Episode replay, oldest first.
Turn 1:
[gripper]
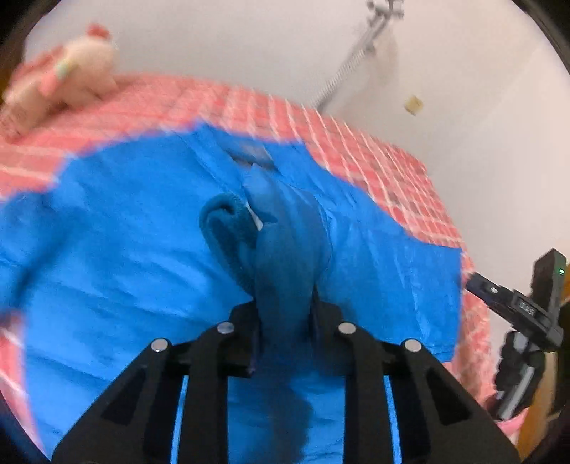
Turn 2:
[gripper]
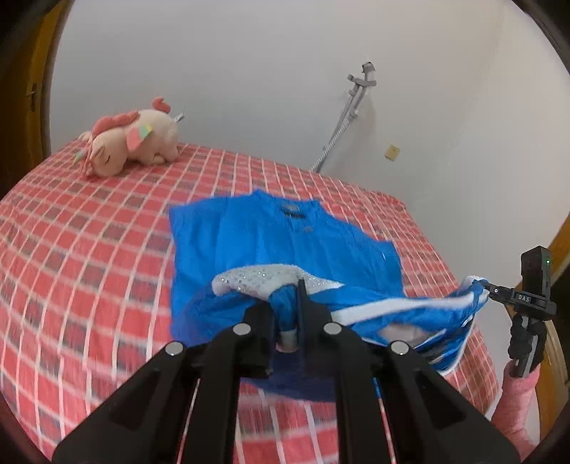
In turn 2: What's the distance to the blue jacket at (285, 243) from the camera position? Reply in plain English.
38.1 centimeters, roughly.

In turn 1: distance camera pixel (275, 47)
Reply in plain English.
61.0 centimeters or so.

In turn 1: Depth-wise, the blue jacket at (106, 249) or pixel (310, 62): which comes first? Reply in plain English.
The blue jacket at (106, 249), it seems.

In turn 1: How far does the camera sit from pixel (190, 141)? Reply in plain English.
Close to 23.2 centimeters.

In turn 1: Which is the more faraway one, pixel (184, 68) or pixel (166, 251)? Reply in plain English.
I'd go with pixel (184, 68).

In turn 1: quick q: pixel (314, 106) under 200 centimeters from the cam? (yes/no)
Yes.

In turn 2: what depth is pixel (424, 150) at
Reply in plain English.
116.7 centimeters or so.

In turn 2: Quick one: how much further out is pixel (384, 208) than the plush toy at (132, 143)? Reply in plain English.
About 42.7 centimeters.

